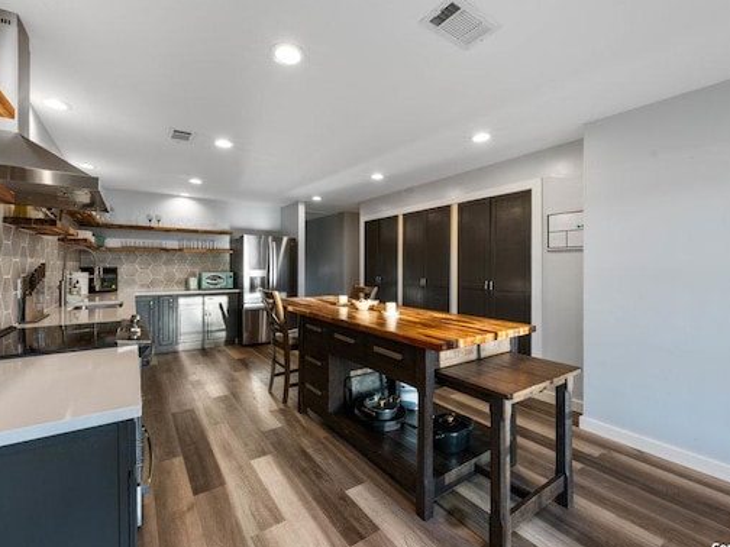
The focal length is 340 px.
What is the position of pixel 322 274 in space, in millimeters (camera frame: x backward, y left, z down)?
(-7538, 984, -7)

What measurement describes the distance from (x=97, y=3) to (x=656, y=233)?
3.45 m

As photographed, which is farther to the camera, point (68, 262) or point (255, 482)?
point (68, 262)

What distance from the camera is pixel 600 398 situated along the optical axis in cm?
275

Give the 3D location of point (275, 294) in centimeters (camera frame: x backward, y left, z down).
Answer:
(-301, 81, 18)

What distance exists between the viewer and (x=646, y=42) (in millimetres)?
1779

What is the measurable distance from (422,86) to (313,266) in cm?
607

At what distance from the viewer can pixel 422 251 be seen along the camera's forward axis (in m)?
4.75

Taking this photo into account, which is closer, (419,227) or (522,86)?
(522,86)

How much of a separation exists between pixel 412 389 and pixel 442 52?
89.1 inches

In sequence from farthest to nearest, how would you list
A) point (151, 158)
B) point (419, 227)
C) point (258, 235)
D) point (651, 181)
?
point (258, 235)
point (419, 227)
point (151, 158)
point (651, 181)

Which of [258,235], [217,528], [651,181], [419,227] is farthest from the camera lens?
[258,235]

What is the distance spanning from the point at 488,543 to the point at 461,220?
325 cm

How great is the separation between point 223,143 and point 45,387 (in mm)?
2591

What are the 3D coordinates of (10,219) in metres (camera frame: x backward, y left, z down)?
(-1.81, 2.02, -0.31)

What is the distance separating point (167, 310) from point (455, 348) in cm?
450

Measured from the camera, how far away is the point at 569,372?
1779 mm

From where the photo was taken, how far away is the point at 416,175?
4.32 metres

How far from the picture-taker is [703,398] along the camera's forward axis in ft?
7.58

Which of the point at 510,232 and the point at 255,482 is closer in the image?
the point at 255,482

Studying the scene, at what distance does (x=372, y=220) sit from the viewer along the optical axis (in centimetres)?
567

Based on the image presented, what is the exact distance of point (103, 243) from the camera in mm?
4698

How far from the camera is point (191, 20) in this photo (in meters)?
1.49
